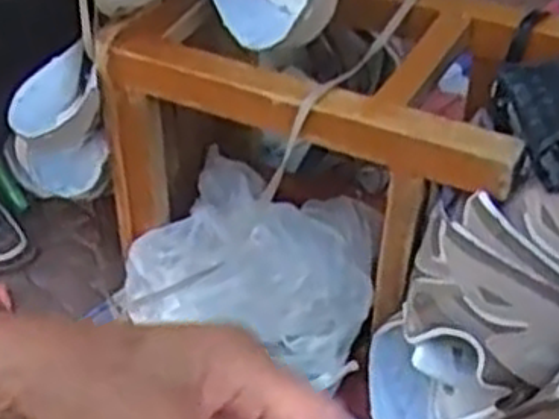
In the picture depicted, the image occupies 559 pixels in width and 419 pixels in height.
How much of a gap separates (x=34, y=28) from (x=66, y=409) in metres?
0.677

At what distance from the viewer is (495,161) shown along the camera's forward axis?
774 millimetres

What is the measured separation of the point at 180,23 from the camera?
36.59 inches

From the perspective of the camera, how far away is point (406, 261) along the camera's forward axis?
85.6cm

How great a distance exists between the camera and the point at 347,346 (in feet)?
3.051

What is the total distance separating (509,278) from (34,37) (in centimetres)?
49.1

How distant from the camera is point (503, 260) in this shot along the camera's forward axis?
768 mm

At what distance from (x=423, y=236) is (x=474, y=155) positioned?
8.7 centimetres

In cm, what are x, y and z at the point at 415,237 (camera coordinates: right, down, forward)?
(11.3, 2.5, 83.9)

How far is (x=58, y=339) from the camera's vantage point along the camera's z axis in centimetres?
32.4

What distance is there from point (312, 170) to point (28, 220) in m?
0.352

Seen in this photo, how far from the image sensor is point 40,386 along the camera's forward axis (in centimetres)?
31.7

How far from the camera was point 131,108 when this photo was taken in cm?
93.3

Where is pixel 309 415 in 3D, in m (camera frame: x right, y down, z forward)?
(0.011, 0.073, 0.345)

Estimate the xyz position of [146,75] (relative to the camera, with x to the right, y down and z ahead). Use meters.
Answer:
(-0.120, -0.120, 0.900)

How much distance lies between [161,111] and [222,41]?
89mm

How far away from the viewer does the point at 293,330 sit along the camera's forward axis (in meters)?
0.928

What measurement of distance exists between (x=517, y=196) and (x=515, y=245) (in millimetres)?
38
